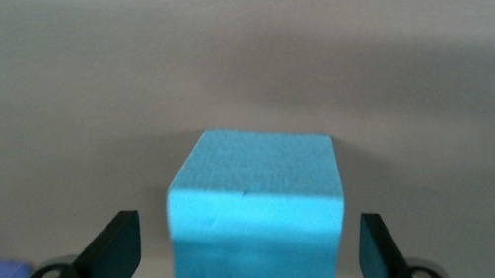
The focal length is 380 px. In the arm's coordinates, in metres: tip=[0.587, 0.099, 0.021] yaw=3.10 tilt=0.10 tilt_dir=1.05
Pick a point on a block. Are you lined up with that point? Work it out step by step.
Block: pixel (254, 199)
Going straight down, the gripper lands at: (253, 222)
Offset right in the image ≈ 0.005 m
Offset up in the image ≈ 0.028 m
Image right, in the arm's axes = (cos(yaw), sin(yaw)) = (cos(3.10), sin(3.10)) = (-0.999, 0.042)
Image up, in the arm's axes = (-sin(yaw), cos(yaw)) = (-0.042, -0.999)
Move = offset right * image right + offset up * image up = 0.005 * (-0.999, 0.042) + 0.028 * (-0.042, -0.999) = (-0.006, -0.028) m
Target = tip + move = (0.587, 0.099) + (-0.006, -0.028) = (0.581, 0.071) m
Length of the move = sqrt((-0.006)^2 + (-0.028)^2) = 0.029 m
Lined up (within 0.02 m)? 0.029 >= 0.02, so no
